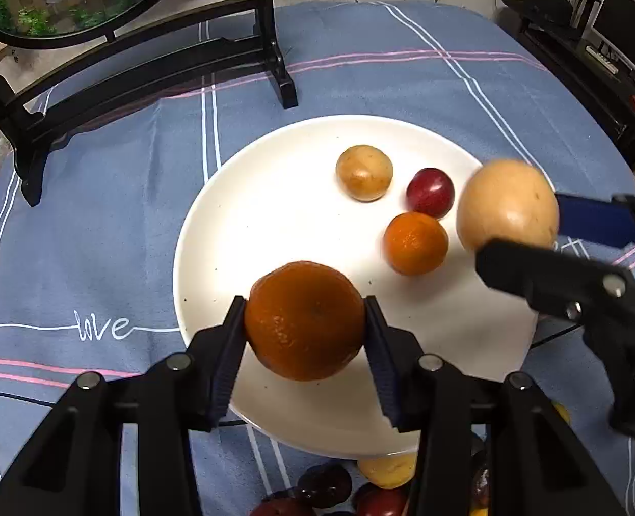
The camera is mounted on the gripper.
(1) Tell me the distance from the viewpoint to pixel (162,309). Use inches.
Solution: 8.4 in from the camera.
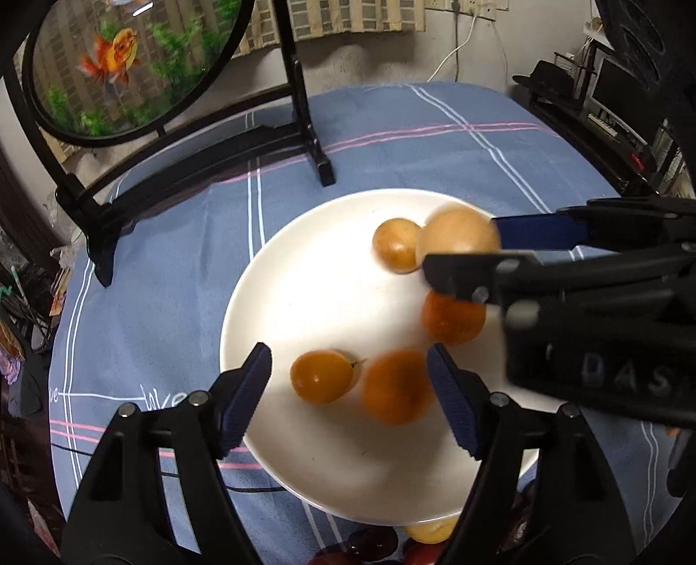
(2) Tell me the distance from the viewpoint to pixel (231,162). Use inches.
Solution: 11.7 in from the camera.
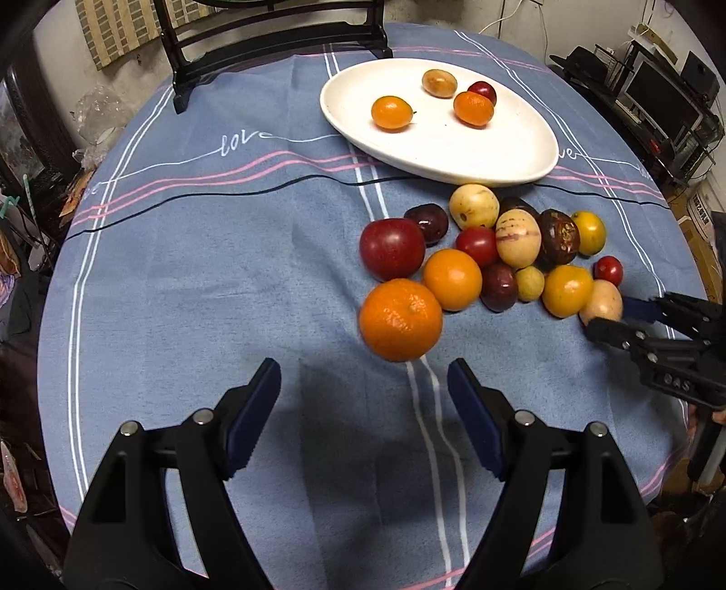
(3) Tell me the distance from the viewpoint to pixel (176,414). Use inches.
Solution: 5.7 in from the camera.
